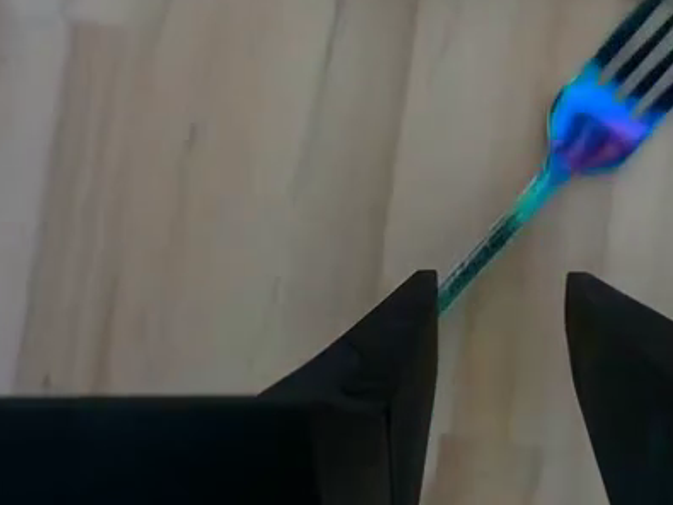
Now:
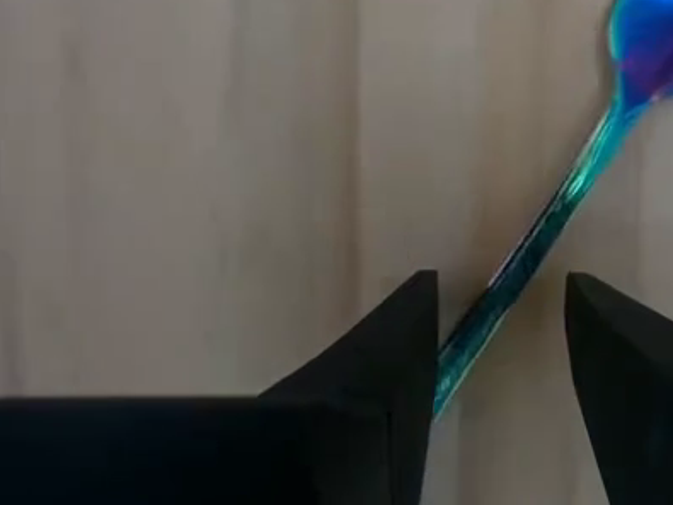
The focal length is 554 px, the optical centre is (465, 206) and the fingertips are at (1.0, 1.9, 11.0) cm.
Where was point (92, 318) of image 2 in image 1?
[167, 337]
